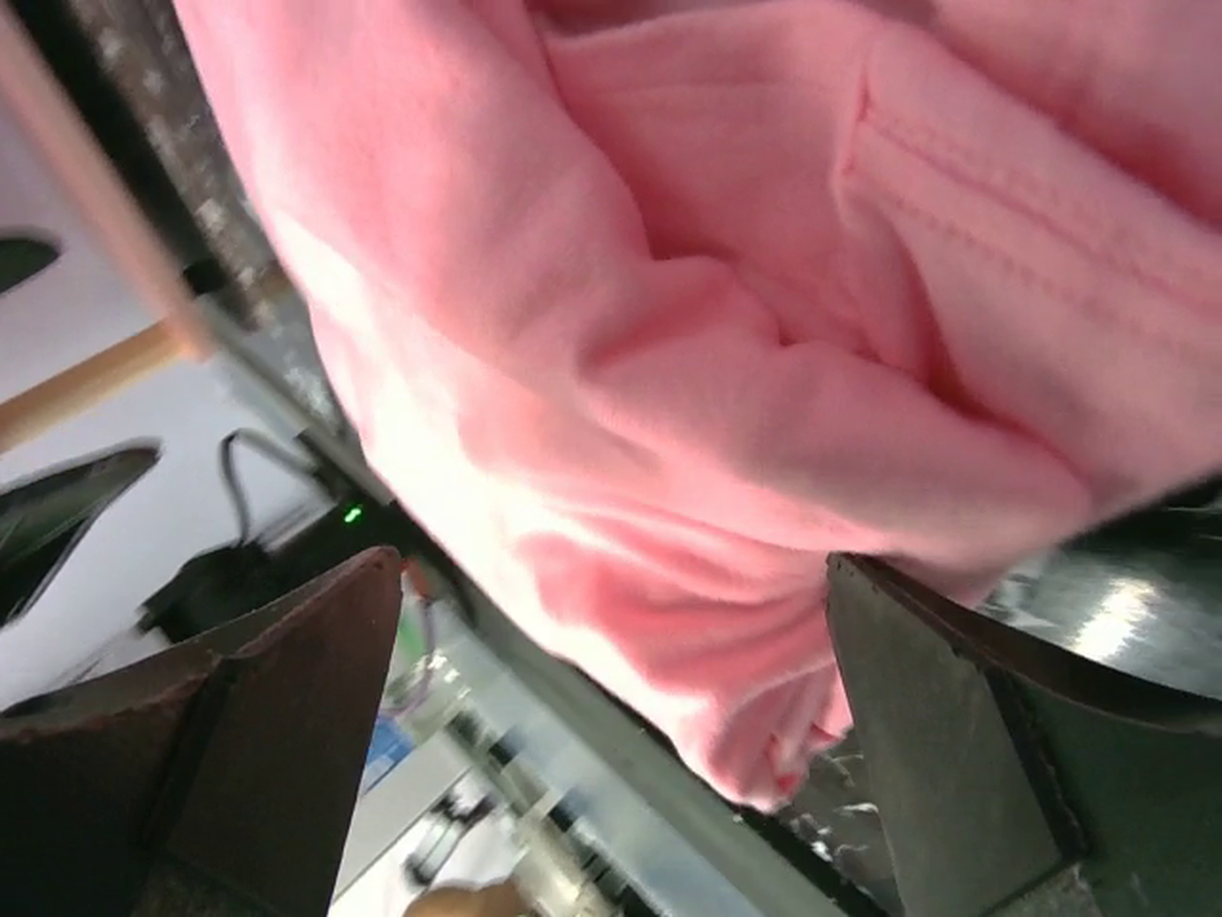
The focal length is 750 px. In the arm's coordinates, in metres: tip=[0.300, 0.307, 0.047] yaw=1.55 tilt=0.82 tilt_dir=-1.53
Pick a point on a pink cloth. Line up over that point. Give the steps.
Pink cloth: pixel (701, 295)
Going straight down, the gripper lands at: (622, 553)
Gap right in the picture ≈ 0.000 m
Gap up in the picture ≈ 0.055 m
Picture right, in the arm's axes = (cos(yaw), sin(yaw)) = (cos(1.55), sin(1.55)) = (0.021, 1.000)
Picture up, in the arm's axes = (-sin(yaw), cos(yaw)) = (-1.000, 0.021)
Move = gap right × picture right + gap up × picture up = 0.000 × (0.021, 1.000) + 0.055 × (-1.000, 0.021) = (-0.055, 0.001) m
New position = tip + move = (0.300, 0.307) + (-0.055, 0.001) = (0.245, 0.308) m
Length of the move = √((-0.055)² + 0.001²) = 0.055 m
Lined up to begin with (within 0.02 m)? 0.055 ≥ 0.02, so no
